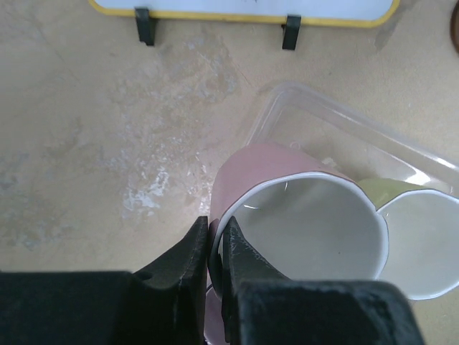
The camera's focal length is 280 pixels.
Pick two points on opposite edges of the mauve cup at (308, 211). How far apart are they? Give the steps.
Physical size ~ 7.1 cm
Endpoints: (211, 222), (373, 205)
Size in pixels = sqrt((373 - 211)**2 + (222 - 205)**2) = 163 px
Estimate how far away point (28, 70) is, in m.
0.325
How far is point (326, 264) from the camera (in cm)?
15.9
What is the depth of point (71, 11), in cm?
31.1
